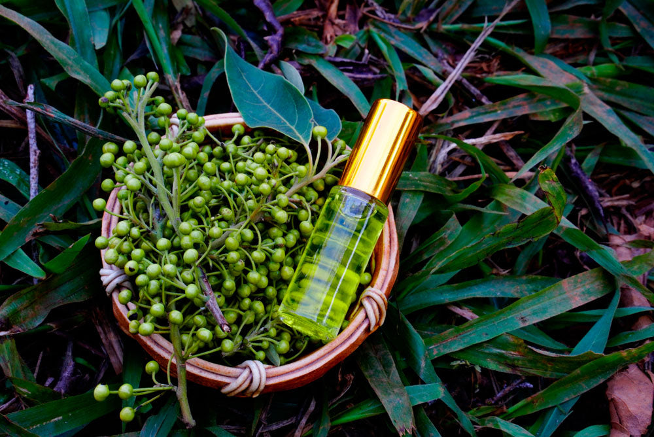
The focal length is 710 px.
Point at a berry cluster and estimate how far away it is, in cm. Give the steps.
Position in the image: (210, 226)
Edges: (152, 72), (258, 359)
Span in the image = sqrt((258 - 152)^2 + (359 - 72)^2) = 306 px
Real span ≈ 10.6 cm
Distance from the camera = focal length * real span / span in the image = 710 * 10.6 / 306 = 24.6 cm
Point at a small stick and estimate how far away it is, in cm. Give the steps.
Position in the image: (33, 145)
Edges: (30, 84), (34, 196)
Span in the image = sqrt((34 - 30)^2 + (196 - 84)^2) = 112 px
Real span ≈ 4.4 cm
Distance from the camera = focal length * real span / span in the image = 710 * 4.4 / 112 = 27.9 cm
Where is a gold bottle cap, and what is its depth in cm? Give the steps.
Position in the image: (382, 148)
Edges: (363, 192), (401, 104)
Span in the image = sqrt((401 - 363)^2 + (192 - 104)^2) = 96 px
Real span ≈ 3.4 cm
Distance from the camera = focal length * real span / span in the image = 710 * 3.4 / 96 = 25.1 cm
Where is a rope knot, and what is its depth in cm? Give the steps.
Position in the image: (248, 380)
Edges: (227, 395), (265, 366)
Span in the image = sqrt((265 - 227)^2 + (395 - 366)^2) = 48 px
Real span ≈ 1.6 cm
Distance from the camera = focal length * real span / span in the image = 710 * 1.6 / 48 = 23.7 cm
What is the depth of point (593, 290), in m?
0.291
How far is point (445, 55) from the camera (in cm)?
34.7
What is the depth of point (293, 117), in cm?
26.7
